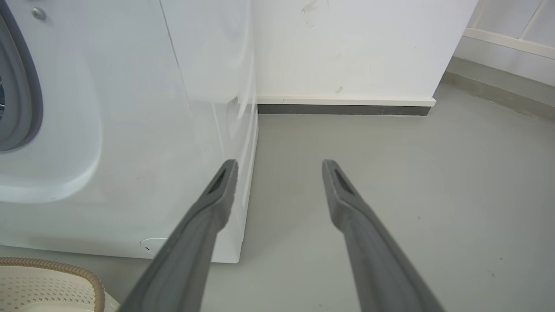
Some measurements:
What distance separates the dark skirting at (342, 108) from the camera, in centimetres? 83.3 cm.
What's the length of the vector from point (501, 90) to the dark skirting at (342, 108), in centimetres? 75.9 cm.
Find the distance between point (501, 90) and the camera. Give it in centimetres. 90.3 cm.
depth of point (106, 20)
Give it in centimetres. 13.1 cm.
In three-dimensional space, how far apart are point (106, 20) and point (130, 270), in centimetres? 48.7 cm.
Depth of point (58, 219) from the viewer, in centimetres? 31.7 cm.
